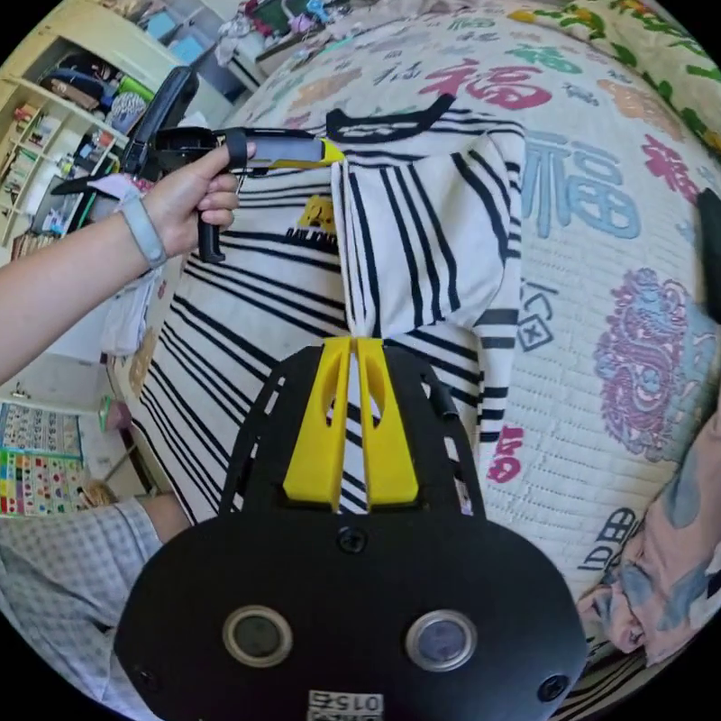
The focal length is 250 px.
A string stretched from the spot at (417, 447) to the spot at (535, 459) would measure 13.4 centimeters.
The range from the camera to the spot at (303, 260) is 24.2 centimeters.
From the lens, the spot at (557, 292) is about 14.9 centimeters away.
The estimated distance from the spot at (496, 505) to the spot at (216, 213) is 32.4 centimeters.
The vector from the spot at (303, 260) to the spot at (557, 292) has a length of 23.0 centimeters.
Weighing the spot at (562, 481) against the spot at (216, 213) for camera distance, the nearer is the spot at (562, 481).
